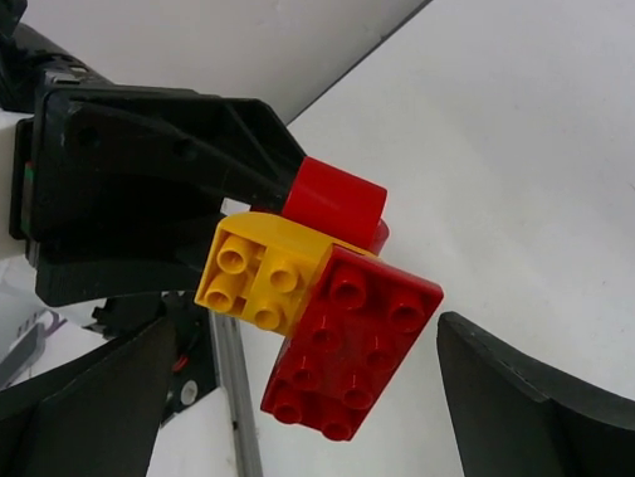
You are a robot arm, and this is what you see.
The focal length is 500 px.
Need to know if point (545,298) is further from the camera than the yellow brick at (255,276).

yes

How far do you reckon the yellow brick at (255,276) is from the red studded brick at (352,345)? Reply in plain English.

Straight-line distance, the yellow brick at (255,276) to the red studded brick at (352,345): 3.4 centimeters.

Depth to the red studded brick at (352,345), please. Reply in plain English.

The z-distance from the camera to the red studded brick at (352,345) is 13.8 centimeters.

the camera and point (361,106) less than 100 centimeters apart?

yes

